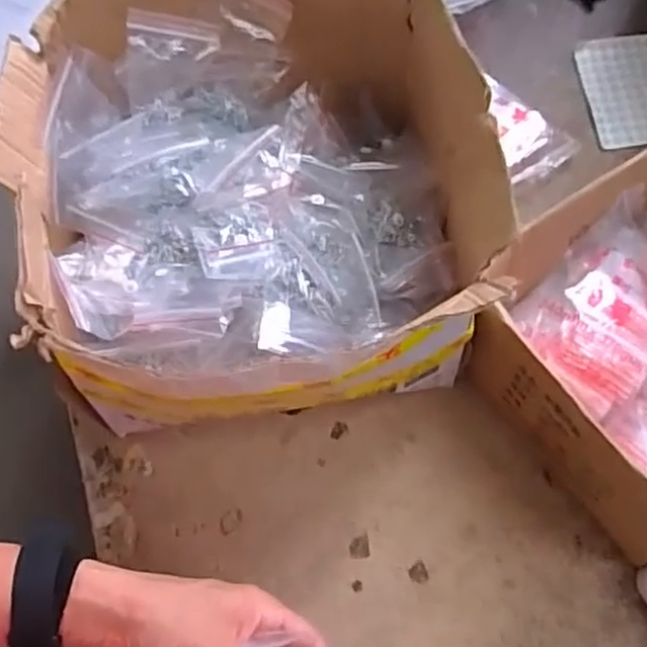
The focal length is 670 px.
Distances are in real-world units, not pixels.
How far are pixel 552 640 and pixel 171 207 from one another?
46.4 cm

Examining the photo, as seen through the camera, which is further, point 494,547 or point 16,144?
point 494,547

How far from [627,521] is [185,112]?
49.0 centimetres

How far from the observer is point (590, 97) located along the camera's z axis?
0.77 metres

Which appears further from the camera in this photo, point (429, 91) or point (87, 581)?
point (429, 91)

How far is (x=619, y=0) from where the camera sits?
0.83 meters

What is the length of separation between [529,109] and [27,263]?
52.9 cm

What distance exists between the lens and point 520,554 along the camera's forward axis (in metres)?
0.55

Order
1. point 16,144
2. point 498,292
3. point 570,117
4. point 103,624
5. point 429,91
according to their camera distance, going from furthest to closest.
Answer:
point 570,117
point 429,91
point 16,144
point 498,292
point 103,624

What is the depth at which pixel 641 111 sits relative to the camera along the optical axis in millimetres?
765

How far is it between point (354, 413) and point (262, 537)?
14.0 cm

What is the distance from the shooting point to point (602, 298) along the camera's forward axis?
22.60 inches

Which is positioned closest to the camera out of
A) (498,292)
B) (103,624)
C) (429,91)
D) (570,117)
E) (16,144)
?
(103,624)

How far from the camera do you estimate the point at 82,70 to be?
558 mm

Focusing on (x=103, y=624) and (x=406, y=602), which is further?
(x=406, y=602)

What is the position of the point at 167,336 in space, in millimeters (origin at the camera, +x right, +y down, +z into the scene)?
(-113, 14, 499)

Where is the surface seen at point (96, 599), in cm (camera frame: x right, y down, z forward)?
(-12.6, 15.5, 35.6)

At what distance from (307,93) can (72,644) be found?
0.45 meters

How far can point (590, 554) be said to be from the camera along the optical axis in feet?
1.77

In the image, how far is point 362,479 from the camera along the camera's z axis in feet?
1.93

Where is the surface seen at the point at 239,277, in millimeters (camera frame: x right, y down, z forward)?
(-61, -28, 508)

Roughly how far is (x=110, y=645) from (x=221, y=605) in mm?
64

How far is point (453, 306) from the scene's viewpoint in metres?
0.41
